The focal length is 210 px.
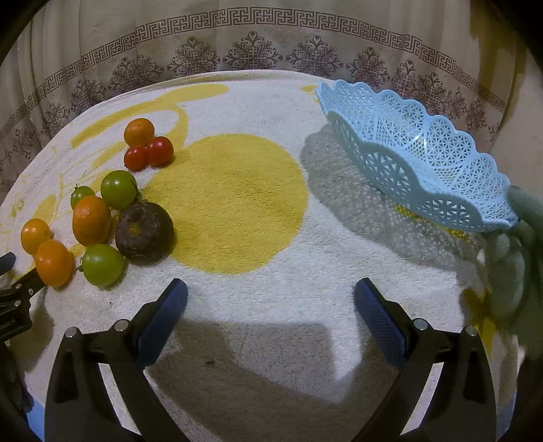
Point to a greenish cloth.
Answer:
(519, 244)

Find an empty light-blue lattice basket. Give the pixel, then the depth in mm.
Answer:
(421, 160), 177 mm

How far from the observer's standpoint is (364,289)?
3.69 inches

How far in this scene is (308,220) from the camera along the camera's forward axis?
0.136 m

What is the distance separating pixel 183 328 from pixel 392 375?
117mm

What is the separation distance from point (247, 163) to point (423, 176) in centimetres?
17.3

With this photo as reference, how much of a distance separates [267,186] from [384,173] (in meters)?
0.087

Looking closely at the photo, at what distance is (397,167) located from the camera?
0.276 feet

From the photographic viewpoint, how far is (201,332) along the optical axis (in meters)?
0.095

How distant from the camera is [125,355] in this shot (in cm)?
4.6

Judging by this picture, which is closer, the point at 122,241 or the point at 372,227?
the point at 122,241

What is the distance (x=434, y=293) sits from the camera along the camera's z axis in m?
0.097

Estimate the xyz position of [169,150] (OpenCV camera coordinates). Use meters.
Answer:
(-0.095, -0.068, 0.173)

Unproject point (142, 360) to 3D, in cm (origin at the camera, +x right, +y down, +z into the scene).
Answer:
(-4.6, 5.0, 5.2)

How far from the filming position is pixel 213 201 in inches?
5.91

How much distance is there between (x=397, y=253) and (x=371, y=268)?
0.077ft

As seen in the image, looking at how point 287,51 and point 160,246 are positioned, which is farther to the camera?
point 287,51

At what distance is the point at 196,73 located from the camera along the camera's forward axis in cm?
42.7

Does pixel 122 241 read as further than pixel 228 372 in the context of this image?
Yes
